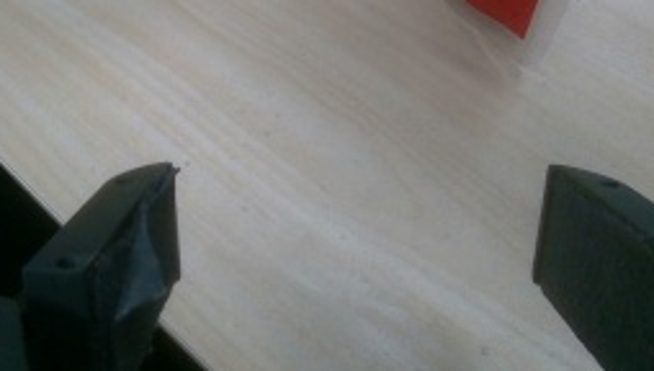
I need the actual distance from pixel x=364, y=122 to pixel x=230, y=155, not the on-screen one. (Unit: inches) 1.6 inches
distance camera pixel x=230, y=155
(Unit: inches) 6.2 inches
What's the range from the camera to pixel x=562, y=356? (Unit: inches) 5.3 inches
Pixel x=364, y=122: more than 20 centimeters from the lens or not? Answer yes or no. no
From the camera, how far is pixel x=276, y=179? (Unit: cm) 15.5 centimeters
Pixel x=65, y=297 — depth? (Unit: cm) 6.1 centimeters
